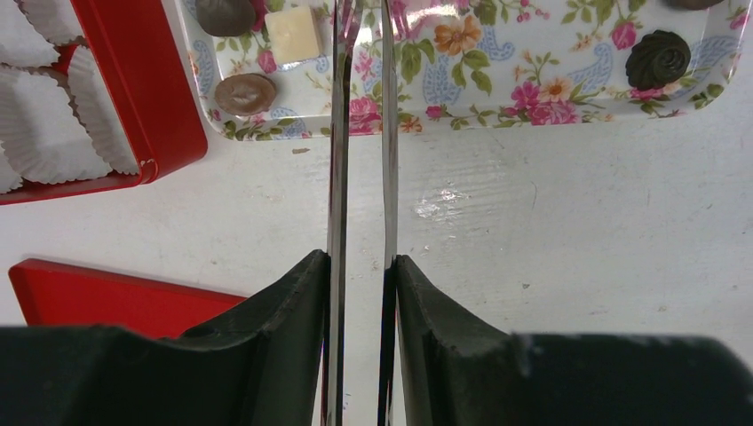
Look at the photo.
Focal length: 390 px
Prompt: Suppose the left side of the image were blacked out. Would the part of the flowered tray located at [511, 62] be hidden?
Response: no

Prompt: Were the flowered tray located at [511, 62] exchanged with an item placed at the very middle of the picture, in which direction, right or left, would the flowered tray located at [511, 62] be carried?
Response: left

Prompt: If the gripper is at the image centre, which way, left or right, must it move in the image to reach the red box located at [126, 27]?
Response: left

